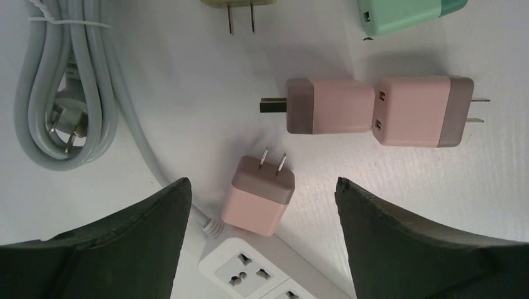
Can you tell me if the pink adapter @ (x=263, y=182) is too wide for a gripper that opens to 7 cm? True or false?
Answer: false
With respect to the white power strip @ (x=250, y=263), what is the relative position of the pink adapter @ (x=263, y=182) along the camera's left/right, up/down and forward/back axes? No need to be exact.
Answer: right 1 cm, up 6 cm and back 2 cm
